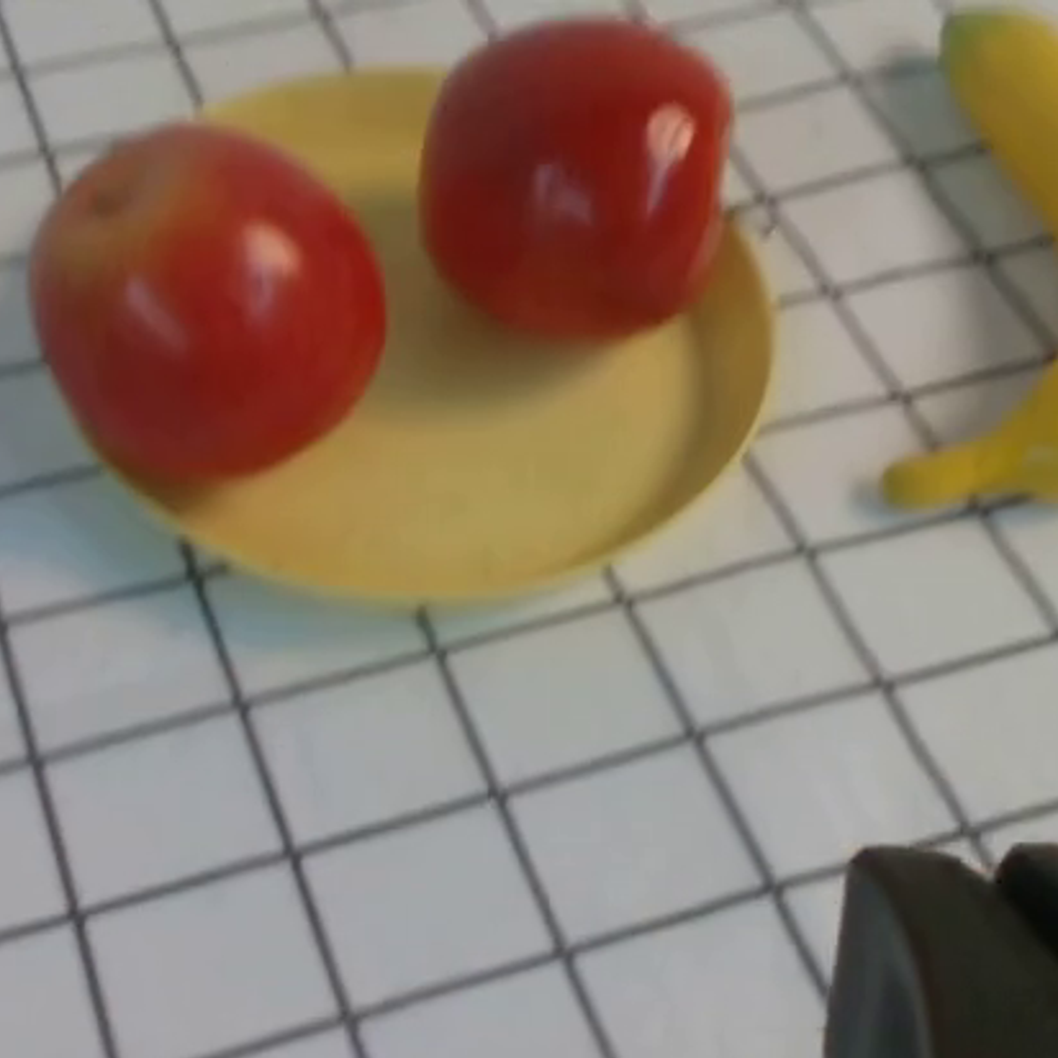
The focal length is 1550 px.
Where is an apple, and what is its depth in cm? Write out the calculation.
Location: (206, 276)
Edge pixels: (126, 138), (286, 458)
Size in the image = √((286 - 126)² + (458 - 138)²) = 358 px
True size ≈ 7.7 cm
Distance from the camera = focal length × true size / size in the image = 1550 × 7.7 / 358 = 33.3 cm
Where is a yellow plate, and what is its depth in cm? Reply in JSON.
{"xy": [502, 460], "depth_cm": 38.7}
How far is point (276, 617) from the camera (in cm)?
36.7
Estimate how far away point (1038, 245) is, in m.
0.425
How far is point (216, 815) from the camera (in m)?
0.340
